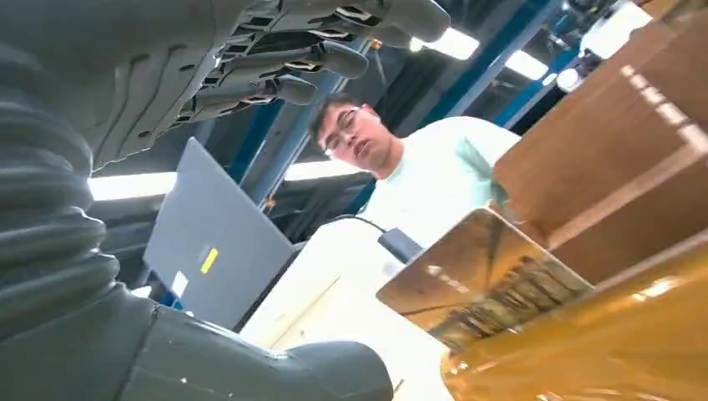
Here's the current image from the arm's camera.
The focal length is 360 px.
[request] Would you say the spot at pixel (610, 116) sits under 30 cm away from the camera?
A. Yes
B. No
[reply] A. Yes
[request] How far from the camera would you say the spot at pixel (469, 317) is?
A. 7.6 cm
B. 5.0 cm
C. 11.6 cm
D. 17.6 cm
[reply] C. 11.6 cm
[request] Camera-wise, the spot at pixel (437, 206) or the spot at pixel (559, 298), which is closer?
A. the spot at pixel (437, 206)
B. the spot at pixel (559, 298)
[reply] B. the spot at pixel (559, 298)
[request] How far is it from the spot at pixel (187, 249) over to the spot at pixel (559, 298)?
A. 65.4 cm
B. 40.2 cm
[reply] A. 65.4 cm
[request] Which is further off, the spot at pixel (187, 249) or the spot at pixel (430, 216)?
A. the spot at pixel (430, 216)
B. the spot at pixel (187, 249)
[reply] A. the spot at pixel (430, 216)
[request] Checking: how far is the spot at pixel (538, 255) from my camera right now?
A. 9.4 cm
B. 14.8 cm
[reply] A. 9.4 cm
